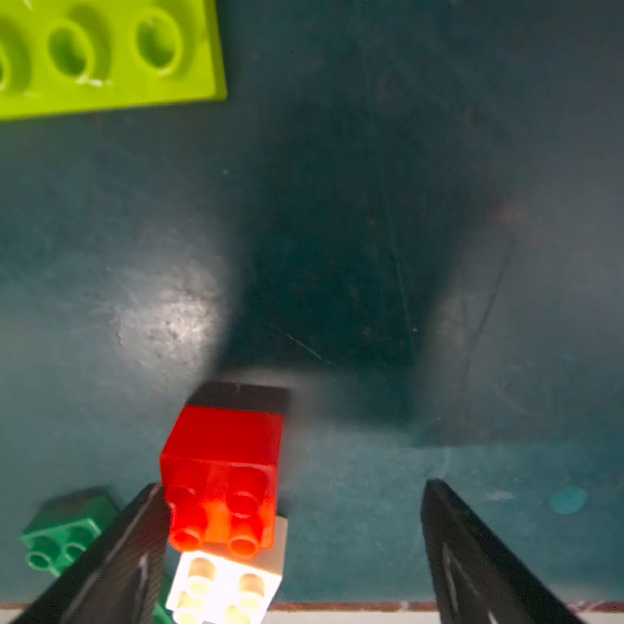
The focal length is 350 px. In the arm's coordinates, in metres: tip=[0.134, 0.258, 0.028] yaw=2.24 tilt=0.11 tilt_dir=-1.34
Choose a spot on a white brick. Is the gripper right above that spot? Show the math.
White brick: at (223, 589)
Spot straight below the gripper: (291, 450)
Error right in the image: about -0.019 m
Error up in the image: about -0.035 m
Image right, in the arm's axes = (cos(yaw), sin(yaw)) = (cos(2.24), sin(2.24)) = (-0.620, 0.784)
Image up, in the arm's axes = (-sin(yaw), cos(yaw)) = (-0.784, -0.620)
Move = error right * image right + error up * image up = -0.019 * (-0.620, 0.784) + (-0.035) * (-0.784, -0.620) = (0.039, 0.007) m
Target = tip + move = (0.134, 0.258) + (0.039, 0.007) = (0.173, 0.265) m
Distance to move = sqrt(0.039^2 + 0.007^2) = 0.040 m
Lined up (within 0.02 m)? 0.040 >= 0.02, so no
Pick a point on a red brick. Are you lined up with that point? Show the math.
Red brick: at (220, 475)
Spot straight below the gripper: (291, 450)
Error right in the image: about -0.017 m
Error up in the image: about 0.009 m, after correcting for the viewing angle (in raw pixels, the point is below the landing spot)
Image right, in the arm's axes = (cos(yaw), sin(yaw)) = (cos(2.24), sin(2.24)) = (-0.620, 0.784)
Image up, in the arm's axes = (-sin(yaw), cos(yaw)) = (-0.784, -0.620)
Move = error right * image right + error up * image up = -0.017 * (-0.620, 0.784) + 0.009 * (-0.784, -0.620) = (0.003, -0.019) m
Target = tip + move = (0.134, 0.258) + (0.003, -0.019) = (0.137, 0.239) m
Distance to move = sqrt(0.003^2 + (-0.019)^2) = 0.019 m
Lined up (within 0.02 m)? 0.019 < 0.02, so yes
